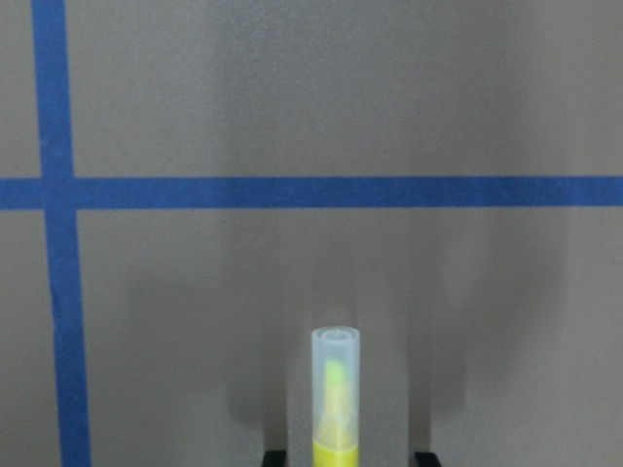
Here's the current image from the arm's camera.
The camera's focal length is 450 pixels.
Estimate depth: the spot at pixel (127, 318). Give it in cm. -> 14.8 cm or so.
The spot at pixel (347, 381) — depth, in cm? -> The camera is 14.5 cm from the spot at pixel (347, 381).
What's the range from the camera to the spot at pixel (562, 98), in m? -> It's about 0.145 m away.
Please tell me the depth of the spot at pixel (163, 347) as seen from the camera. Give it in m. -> 0.150 m, roughly.
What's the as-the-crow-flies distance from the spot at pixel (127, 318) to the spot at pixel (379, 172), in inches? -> Just about 3.8 in.
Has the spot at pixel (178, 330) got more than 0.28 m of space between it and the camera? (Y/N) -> N
